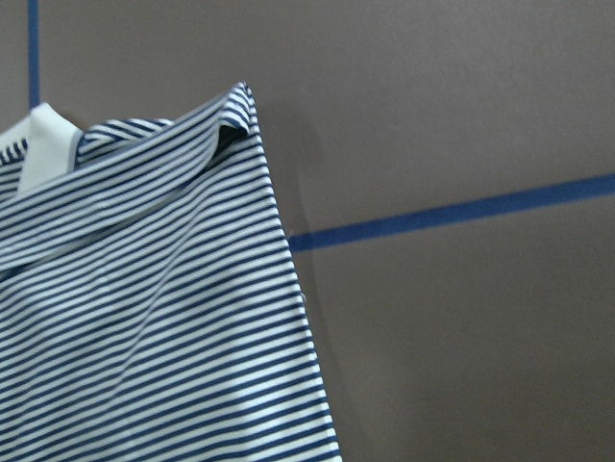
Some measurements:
Looking through the camera, pixel column 551, row 198 is about 22 cm away.
The camera is separated from pixel column 238, row 297 by 24 cm.
Weighing pixel column 9, row 266 against pixel column 570, row 38 for camera distance, the nearer is pixel column 570, row 38.
For pixel column 258, row 163 versus pixel column 568, row 309, the deeper object is pixel column 258, row 163.
